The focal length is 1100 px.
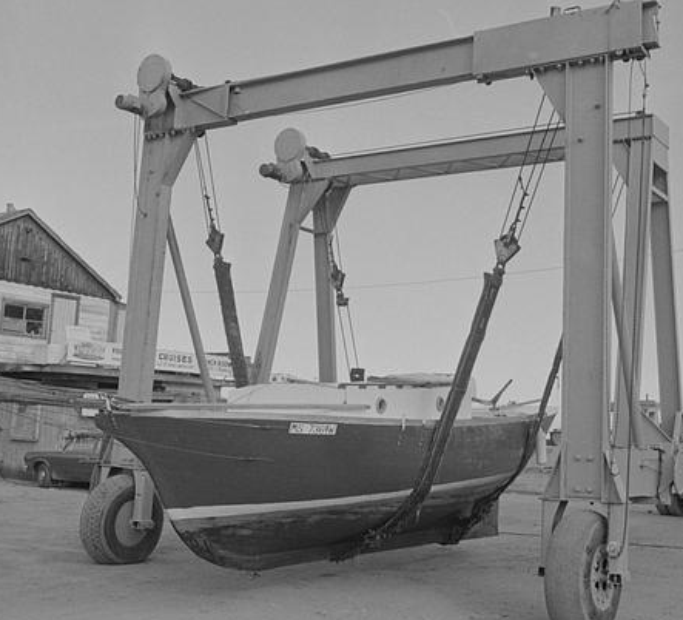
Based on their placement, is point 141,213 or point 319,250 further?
point 319,250

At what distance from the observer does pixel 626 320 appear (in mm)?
10872

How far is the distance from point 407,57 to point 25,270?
21.4 metres

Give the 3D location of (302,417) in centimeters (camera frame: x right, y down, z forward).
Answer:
(-34, 96, 988)

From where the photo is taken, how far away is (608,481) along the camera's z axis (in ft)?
28.2

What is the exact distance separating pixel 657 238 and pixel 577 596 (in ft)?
22.2

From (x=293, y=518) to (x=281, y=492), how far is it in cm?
36

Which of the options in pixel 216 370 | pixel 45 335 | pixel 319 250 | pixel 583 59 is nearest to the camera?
pixel 583 59

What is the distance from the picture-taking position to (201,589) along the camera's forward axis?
1023 centimetres

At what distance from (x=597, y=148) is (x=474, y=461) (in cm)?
487

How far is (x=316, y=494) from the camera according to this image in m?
10.0

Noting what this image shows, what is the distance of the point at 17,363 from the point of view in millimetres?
28095

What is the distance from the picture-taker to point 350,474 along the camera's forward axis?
1020cm

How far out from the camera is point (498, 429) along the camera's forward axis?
13053 millimetres

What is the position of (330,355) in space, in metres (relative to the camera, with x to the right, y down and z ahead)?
(-0.14, 0.61, 14.69)

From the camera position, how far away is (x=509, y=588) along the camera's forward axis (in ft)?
35.1

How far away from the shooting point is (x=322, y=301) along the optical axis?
1472 centimetres

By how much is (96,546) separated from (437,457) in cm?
375

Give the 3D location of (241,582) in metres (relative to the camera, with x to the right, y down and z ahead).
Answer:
(-0.96, 2.61, 10.62)

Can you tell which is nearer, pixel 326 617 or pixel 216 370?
pixel 326 617

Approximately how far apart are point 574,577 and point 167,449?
11.9 feet

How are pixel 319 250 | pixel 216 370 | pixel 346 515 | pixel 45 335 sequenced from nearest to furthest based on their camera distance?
pixel 346 515, pixel 319 250, pixel 45 335, pixel 216 370

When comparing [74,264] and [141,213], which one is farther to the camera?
[74,264]
